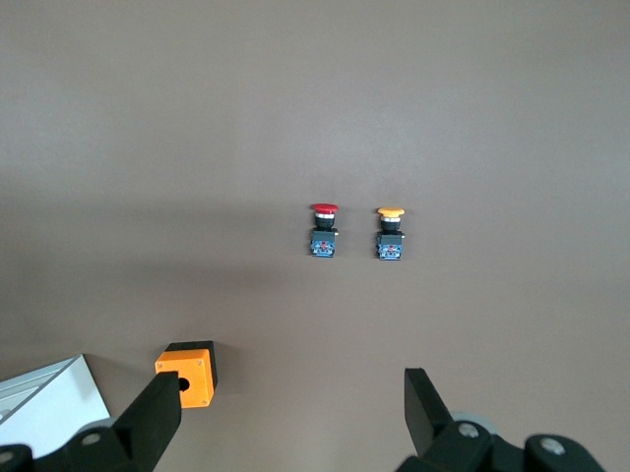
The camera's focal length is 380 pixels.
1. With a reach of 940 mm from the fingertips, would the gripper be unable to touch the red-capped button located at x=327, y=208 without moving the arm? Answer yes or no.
no
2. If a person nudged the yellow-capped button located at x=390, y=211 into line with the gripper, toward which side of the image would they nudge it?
left
